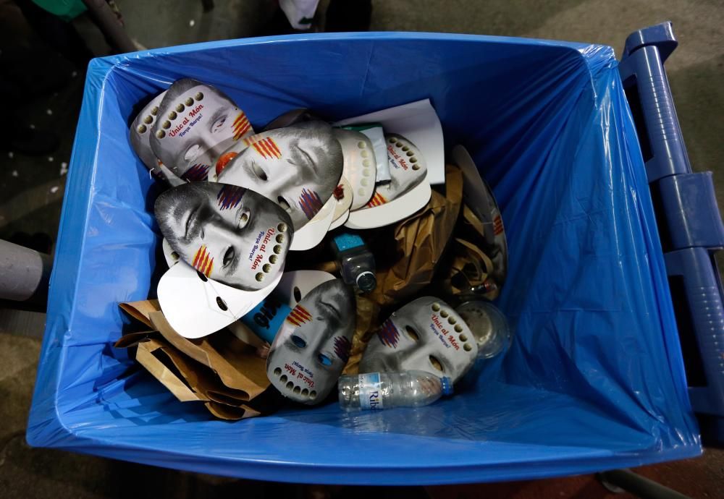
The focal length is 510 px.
The clear plastic water bottle at column 391, row 390 is how far from the camera?
=> Around 76.4 centimetres.
Please report the distance between the lens and the mask with gray face at column 313, row 344.
=> Around 73.8 centimetres.
How far is the crumpled paper bag at column 203, row 367 from me, looking through this camera?
=> Around 69.9 centimetres.
Estimate depth: the printed face mask at column 226, row 233.
=> Around 69.1 centimetres.
What is the depth value of the spot at column 582, row 101?
=> Around 70.1 centimetres.
From this vantage point, how far off is the spot at column 440, row 345?
=> Around 77.5 centimetres.
Give me the depth of the spot at column 379, row 66.
=> Around 72.4 centimetres.
If I'm looking through this camera, how far away is the spot at column 497, row 95?
=> Around 77.5 centimetres.
